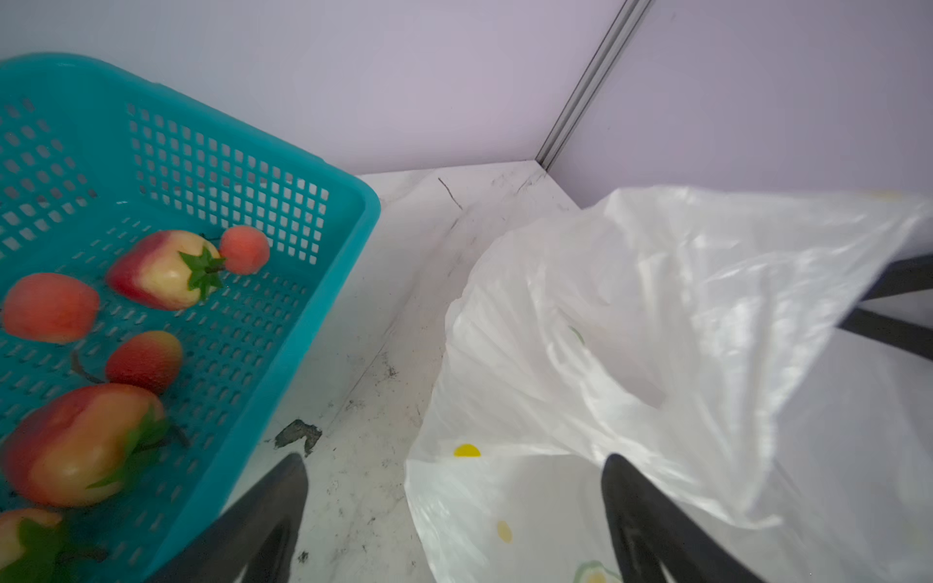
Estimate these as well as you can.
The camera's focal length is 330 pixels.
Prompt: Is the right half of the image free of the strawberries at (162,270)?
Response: Yes

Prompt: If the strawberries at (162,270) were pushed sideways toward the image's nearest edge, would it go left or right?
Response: Left

